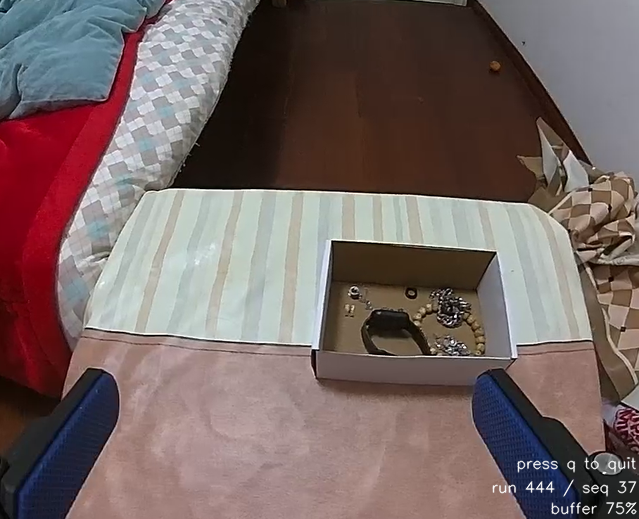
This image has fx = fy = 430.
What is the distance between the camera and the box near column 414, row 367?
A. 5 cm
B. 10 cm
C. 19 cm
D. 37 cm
D
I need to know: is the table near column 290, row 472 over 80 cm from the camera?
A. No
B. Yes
A
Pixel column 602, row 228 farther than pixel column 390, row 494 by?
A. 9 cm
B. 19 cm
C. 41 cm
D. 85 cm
C
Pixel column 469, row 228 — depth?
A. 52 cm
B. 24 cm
A
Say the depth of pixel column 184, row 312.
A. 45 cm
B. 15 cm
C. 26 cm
A
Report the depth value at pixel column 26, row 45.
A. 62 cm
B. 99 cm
A
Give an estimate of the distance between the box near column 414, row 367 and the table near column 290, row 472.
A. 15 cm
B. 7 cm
A
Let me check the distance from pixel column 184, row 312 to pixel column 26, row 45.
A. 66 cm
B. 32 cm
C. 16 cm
A
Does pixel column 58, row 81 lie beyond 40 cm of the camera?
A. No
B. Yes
B
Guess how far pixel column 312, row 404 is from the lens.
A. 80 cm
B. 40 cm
B
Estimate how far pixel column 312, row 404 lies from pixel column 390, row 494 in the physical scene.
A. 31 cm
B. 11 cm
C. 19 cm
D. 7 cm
B
